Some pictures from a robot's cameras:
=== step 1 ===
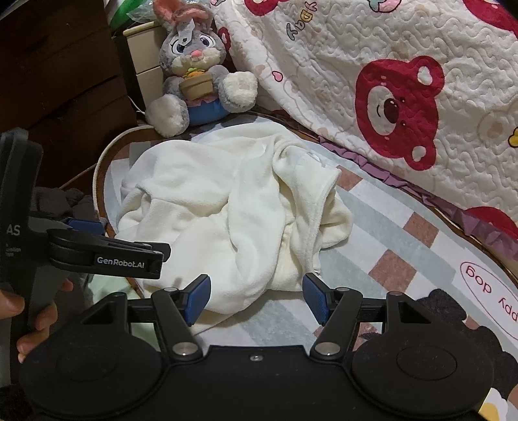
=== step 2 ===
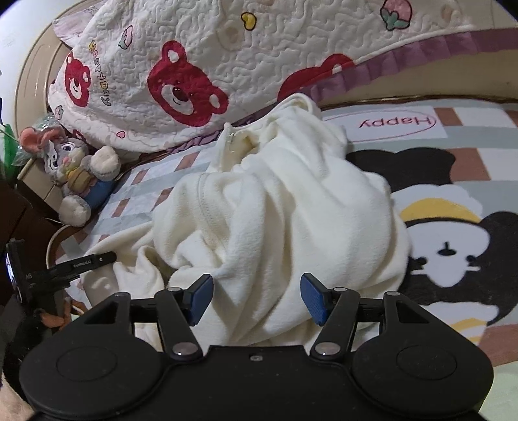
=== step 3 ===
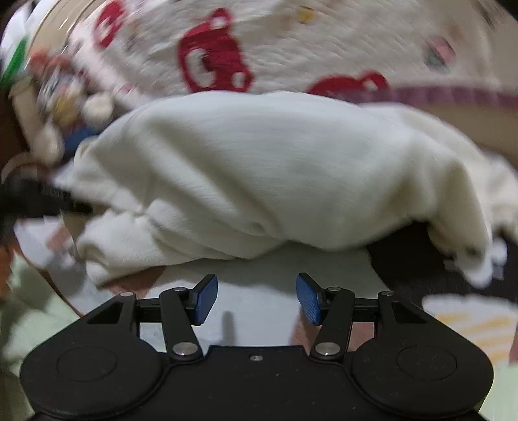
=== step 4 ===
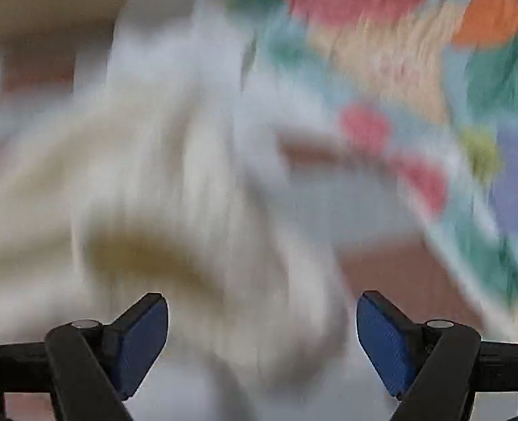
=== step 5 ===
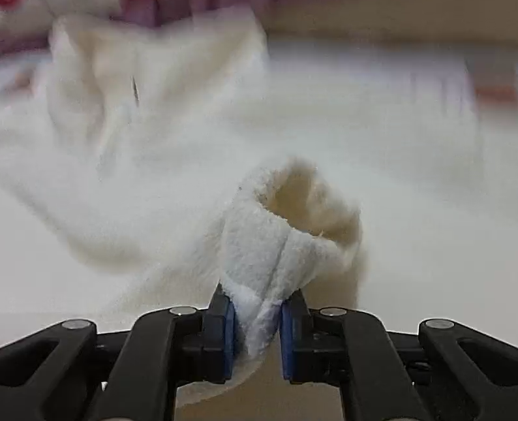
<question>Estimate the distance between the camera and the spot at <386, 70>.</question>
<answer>39 centimetres.</answer>
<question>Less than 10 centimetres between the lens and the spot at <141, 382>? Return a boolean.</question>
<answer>True</answer>
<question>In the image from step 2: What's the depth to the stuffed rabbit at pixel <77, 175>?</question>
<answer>65 centimetres.</answer>
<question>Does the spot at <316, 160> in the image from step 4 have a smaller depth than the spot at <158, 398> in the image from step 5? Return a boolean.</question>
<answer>False</answer>
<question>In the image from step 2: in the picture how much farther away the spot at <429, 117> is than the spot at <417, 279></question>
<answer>11 centimetres.</answer>
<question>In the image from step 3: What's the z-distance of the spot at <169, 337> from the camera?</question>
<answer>6 centimetres.</answer>
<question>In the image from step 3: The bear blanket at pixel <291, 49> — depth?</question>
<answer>41 centimetres.</answer>
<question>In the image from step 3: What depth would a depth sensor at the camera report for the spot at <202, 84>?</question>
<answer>54 centimetres.</answer>
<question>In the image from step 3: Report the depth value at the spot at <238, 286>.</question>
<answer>19 centimetres.</answer>
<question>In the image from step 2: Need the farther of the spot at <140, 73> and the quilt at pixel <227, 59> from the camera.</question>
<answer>The spot at <140, 73>.</answer>
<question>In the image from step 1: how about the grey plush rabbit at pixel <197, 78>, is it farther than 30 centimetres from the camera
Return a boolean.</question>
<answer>True</answer>
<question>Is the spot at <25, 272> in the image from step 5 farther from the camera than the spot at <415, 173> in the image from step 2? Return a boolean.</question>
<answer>False</answer>
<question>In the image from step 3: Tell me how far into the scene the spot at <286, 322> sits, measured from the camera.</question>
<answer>16 centimetres.</answer>
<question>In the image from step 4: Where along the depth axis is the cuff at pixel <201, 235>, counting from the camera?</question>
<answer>22 centimetres.</answer>
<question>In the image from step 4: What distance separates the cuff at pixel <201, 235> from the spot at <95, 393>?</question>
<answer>16 centimetres.</answer>
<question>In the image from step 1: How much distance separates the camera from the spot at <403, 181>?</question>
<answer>46 centimetres.</answer>
